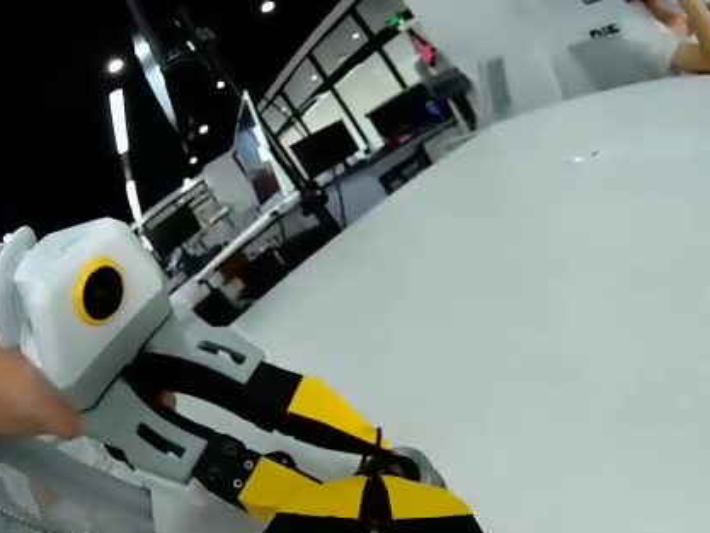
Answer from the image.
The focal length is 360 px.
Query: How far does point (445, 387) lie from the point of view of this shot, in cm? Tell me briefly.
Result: The camera is separated from point (445, 387) by 18.7 centimetres.
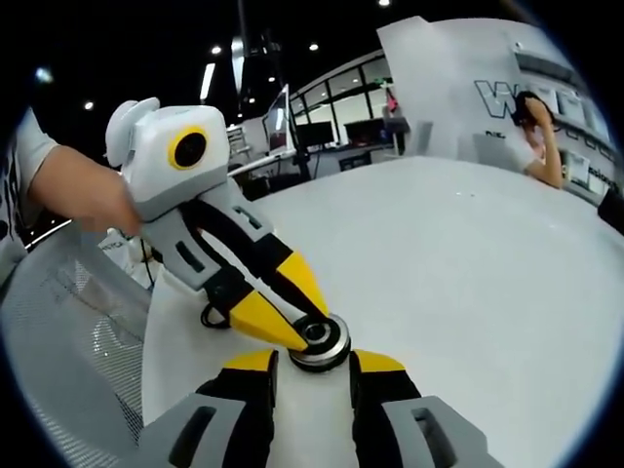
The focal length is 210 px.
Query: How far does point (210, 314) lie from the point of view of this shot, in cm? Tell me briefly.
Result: The camera is separated from point (210, 314) by 18.3 centimetres.
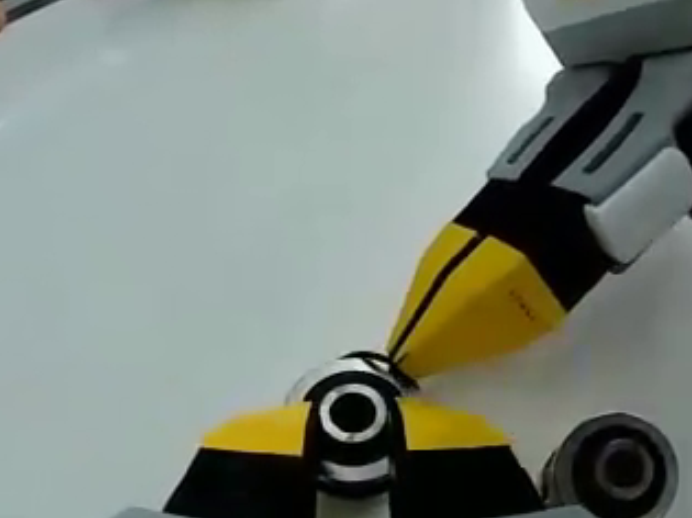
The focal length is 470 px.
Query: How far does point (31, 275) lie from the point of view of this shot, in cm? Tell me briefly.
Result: The camera is separated from point (31, 275) by 20.2 centimetres.
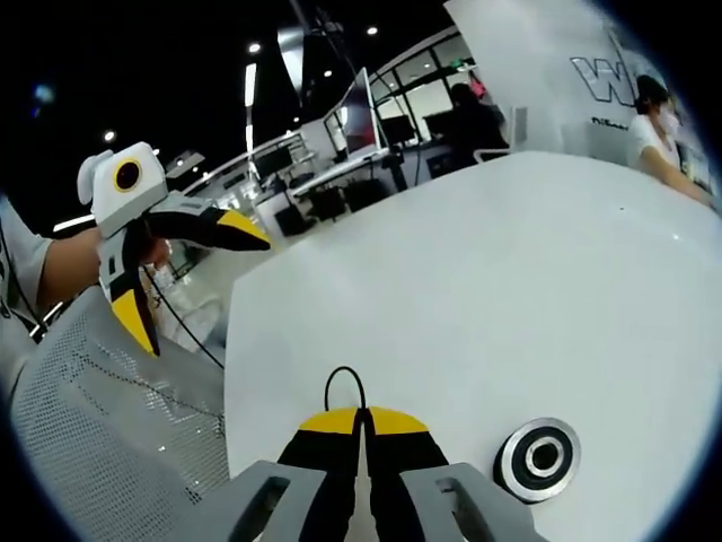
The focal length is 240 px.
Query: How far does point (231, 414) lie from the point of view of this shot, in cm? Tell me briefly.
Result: The camera is separated from point (231, 414) by 16.2 centimetres.
